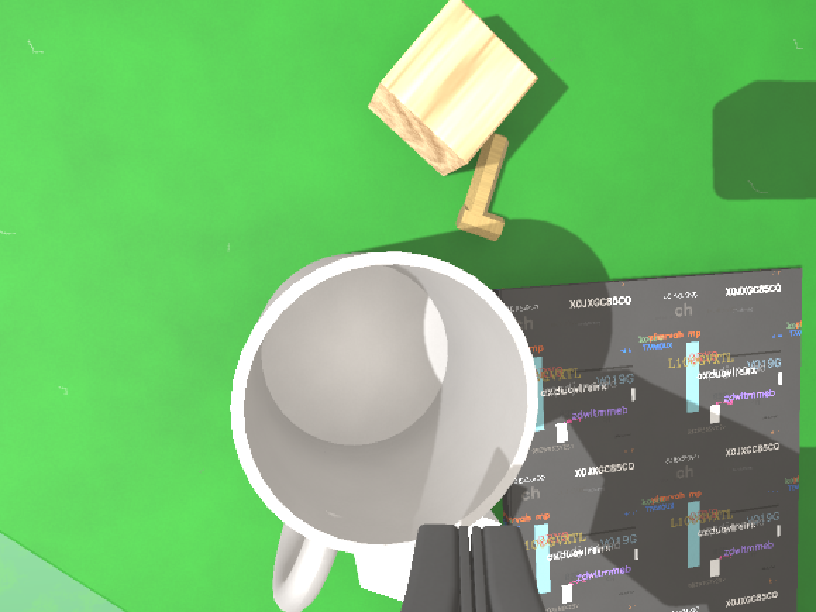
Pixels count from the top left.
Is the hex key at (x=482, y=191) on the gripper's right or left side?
Right
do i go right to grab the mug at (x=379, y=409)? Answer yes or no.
No
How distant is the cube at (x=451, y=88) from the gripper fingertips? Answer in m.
About 0.149 meters
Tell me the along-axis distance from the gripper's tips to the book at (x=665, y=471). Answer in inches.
About 4.5 inches
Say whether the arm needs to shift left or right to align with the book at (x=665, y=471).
Right
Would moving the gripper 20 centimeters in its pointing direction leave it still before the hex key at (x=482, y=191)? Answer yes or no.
No
